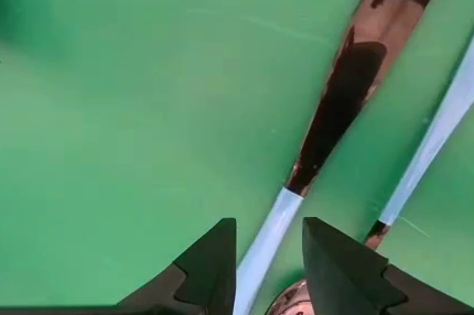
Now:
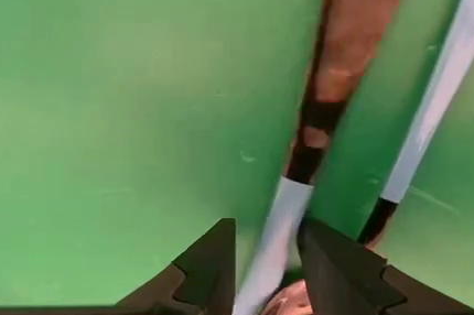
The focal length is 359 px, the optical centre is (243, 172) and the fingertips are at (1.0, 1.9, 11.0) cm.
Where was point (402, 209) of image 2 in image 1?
[392, 231]
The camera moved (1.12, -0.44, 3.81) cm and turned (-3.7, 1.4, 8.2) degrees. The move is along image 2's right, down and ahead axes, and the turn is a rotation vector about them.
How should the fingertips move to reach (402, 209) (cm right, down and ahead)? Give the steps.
Match in image 1: (392, 231)
Lens distortion: small
Corrected for the turn = (392, 231) rotated by (3.7, -1.4, -8.2) degrees = (386, 186)
Parallax in y = 186 - 209 = -23 px
Pixels from centre = 186 - 172 = 14 px
Depth = (focal length · move down - pixels from centre · move ahead) / parallax = (359 · (-0.44) - 14 · 3.81) / (-23) = (-157.96 - 53.34) / (-23) = -211.3 / (-23) = 9.2 cm
Right of the camera = (x - centre x) · depth / focal length = (402 - 243) · 9.2 / 359 = 4.1 cm
Down from the camera = (y - centre y) · depth / focal length = (209 - 172) · 9.2 / 359 = 0.9 cm
From the fingertips = (right, down, depth) - fingertips = (4.1, 0.9, 9.2) - (1.0, 1.9, 11.0) = (3.1, -1.0, -1.8) cm
Is that point where the fingertips would close? maybe
